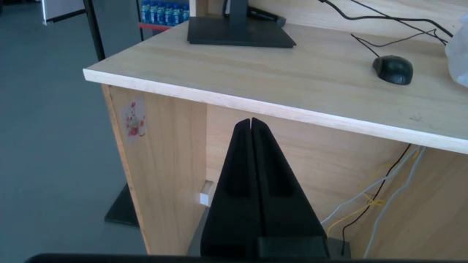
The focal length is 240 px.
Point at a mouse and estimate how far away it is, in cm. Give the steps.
Pixel: (392, 66)
Edge pixels: (373, 64), (412, 74)
Size in the image = √((412 - 373)² + (74 - 64)²) = 40 px
Physical size ≈ 6.7 cm
Distance from the camera = focal length · physical size / size in the image = 240 · 6.7 / 40 = 40.2 cm
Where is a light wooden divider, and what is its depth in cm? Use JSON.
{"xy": [163, 157], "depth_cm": 60.7}
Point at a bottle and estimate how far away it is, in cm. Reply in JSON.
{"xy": [168, 14], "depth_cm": 194.5}
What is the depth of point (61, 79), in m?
2.09
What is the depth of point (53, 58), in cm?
230.8
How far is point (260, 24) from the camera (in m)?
0.59
